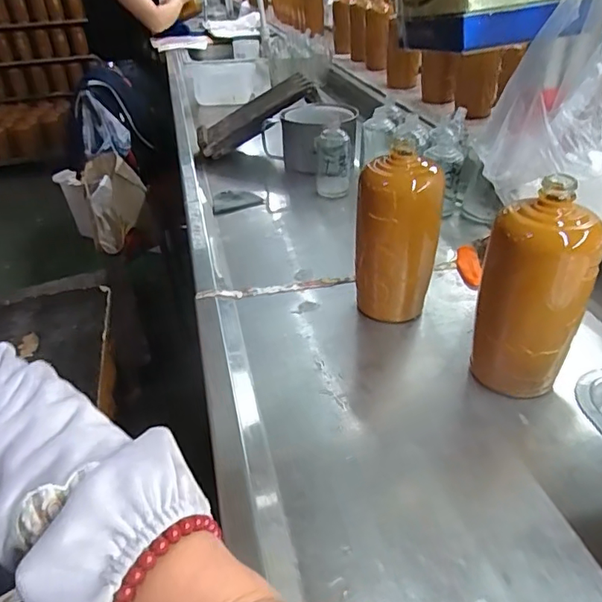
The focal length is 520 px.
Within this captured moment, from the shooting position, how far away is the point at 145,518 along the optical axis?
0.248 m

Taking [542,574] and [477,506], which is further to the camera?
[477,506]

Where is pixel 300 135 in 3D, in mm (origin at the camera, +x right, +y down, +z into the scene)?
(-1, -292, 923)

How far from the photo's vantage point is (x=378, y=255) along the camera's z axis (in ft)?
1.736

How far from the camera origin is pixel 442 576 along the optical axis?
33.9 centimetres

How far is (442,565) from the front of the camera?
0.346m

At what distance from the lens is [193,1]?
2373 mm

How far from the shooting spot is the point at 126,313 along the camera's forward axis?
6.405ft

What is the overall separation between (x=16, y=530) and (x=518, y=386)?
39.6cm

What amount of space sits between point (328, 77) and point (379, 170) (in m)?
1.154

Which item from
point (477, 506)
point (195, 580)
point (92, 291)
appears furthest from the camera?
point (92, 291)

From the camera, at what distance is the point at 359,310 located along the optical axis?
59.1 centimetres

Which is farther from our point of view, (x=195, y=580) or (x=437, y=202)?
(x=437, y=202)

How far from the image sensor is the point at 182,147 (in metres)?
1.059

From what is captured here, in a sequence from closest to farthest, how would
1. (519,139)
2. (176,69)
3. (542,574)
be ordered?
(542,574)
(519,139)
(176,69)

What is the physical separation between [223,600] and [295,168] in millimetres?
808

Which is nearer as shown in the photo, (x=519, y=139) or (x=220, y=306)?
(x=519, y=139)

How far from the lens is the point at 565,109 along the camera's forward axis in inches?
17.46

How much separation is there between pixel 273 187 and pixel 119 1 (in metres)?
1.661

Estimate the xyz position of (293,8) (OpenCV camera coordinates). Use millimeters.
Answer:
(-31, -1283, 2300)

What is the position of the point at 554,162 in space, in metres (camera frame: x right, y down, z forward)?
(0.201, -0.110, 0.416)

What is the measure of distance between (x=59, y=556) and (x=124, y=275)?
67.41 inches

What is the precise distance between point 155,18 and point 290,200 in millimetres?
1706
